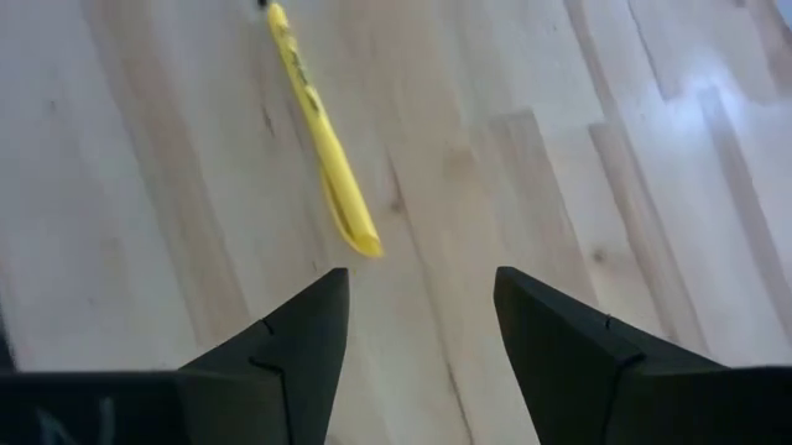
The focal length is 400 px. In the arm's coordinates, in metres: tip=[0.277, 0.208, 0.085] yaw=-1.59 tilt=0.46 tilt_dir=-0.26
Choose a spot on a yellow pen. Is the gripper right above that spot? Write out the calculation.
Yellow pen: pixel (342, 192)
Going straight down, the gripper lands at: (394, 273)
Error right in the picture ≈ -0.026 m
Error up in the picture ≈ 0.040 m
Picture right, in the arm's axes = (cos(yaw), sin(yaw)) = (cos(-1.59), sin(-1.59)) = (-0.019, -1.000)
Picture up, in the arm's axes = (-sin(yaw), cos(yaw)) = (1.000, -0.019)
Move = error right * picture right + error up * picture up = -0.026 * (-0.019, -1.000) + 0.040 * (1.000, -0.019) = (0.040, 0.025) m
Goal = tip + move = (0.277, 0.208) + (0.040, 0.025) = (0.317, 0.233) m
Distance to move = sqrt(0.040^2 + 0.025^2) = 0.047 m
Lined up (within 0.02 m)? 0.047 >= 0.02, so no
